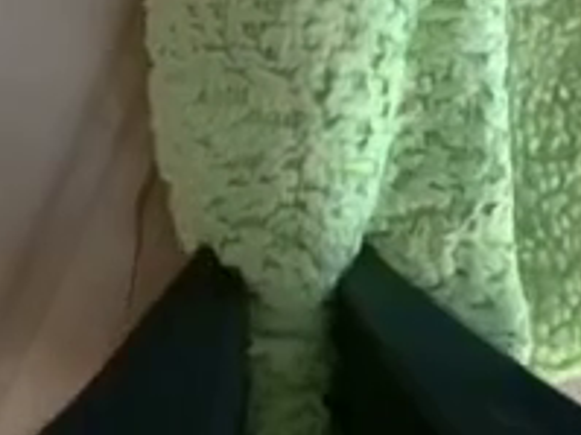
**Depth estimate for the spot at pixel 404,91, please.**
Somewhere near 107 millimeters.

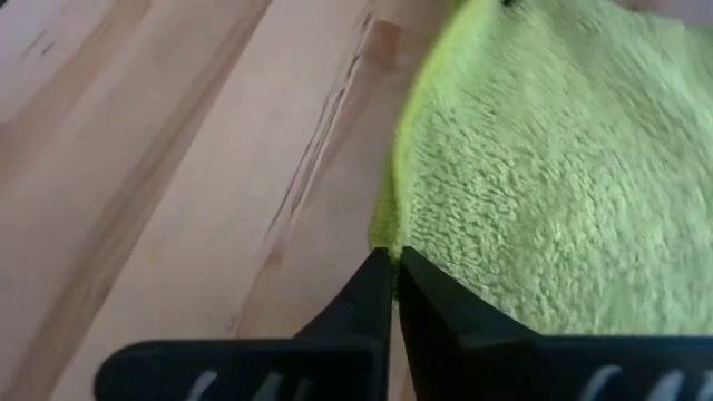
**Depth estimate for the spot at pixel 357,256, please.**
Somewhere near 109 millimeters.

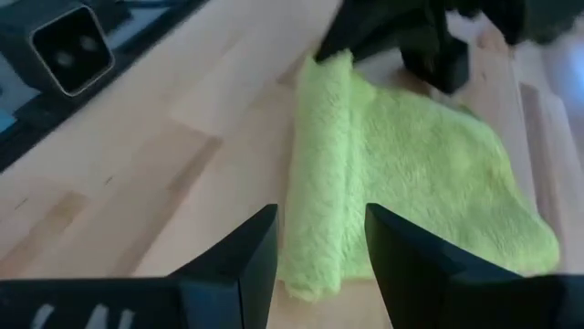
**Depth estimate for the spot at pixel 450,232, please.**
Somewhere near 186 millimeters.

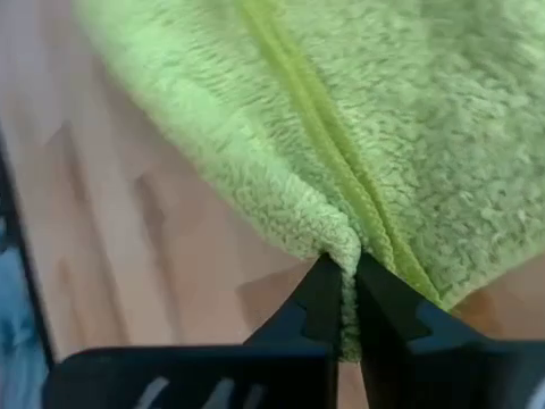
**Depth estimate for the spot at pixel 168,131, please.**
Somewhere near 150 millimeters.

